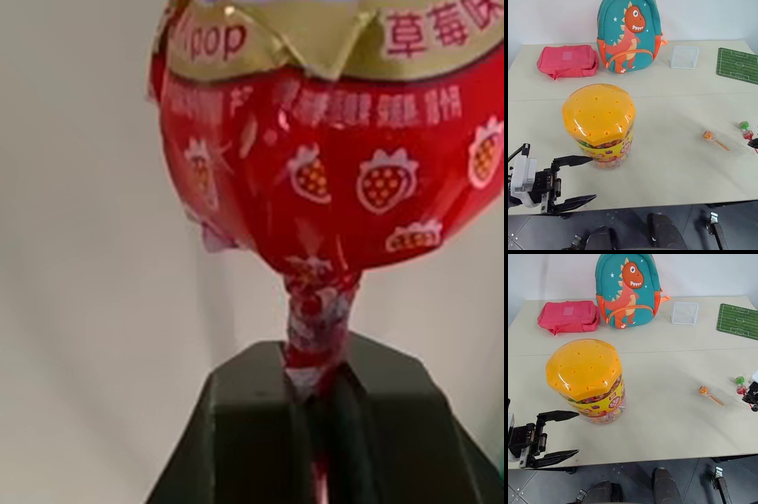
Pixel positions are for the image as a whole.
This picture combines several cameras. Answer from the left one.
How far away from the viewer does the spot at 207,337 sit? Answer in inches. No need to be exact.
6
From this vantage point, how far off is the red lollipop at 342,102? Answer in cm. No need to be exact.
7
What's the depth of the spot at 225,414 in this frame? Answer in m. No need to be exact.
0.08
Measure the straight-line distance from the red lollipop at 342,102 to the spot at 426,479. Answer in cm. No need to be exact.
3
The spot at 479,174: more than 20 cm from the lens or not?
No
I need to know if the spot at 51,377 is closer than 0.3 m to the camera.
Yes
